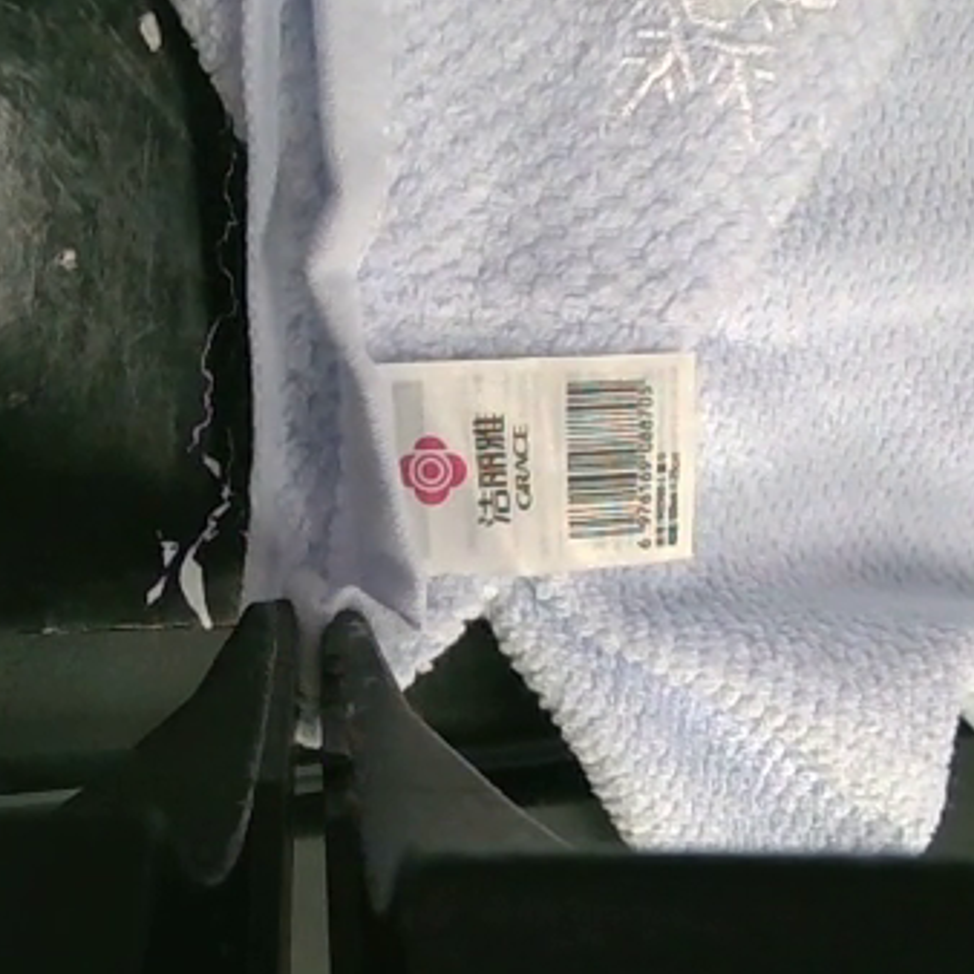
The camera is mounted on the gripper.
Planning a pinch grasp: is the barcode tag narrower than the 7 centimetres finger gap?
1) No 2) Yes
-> 2)
